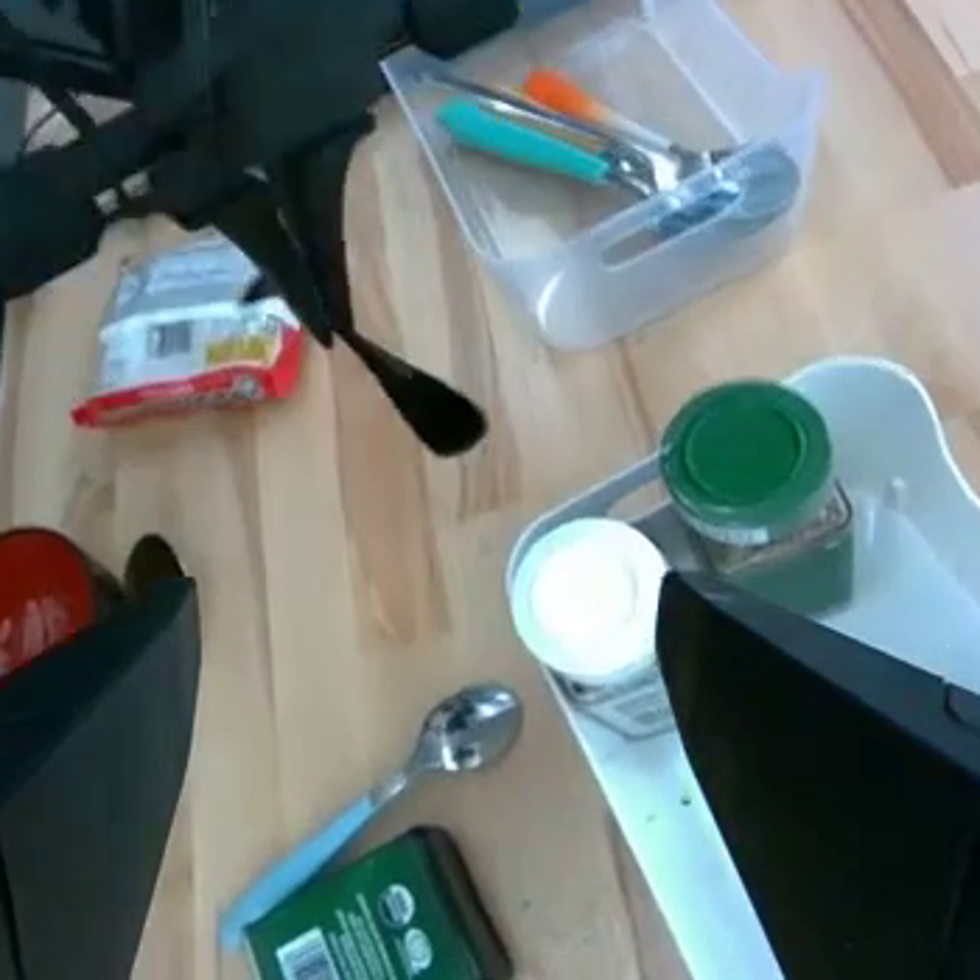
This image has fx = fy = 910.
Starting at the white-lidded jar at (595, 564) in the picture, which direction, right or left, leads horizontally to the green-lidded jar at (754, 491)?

right

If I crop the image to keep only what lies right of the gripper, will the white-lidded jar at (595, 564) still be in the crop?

yes

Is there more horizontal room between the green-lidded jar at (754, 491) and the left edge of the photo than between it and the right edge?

yes

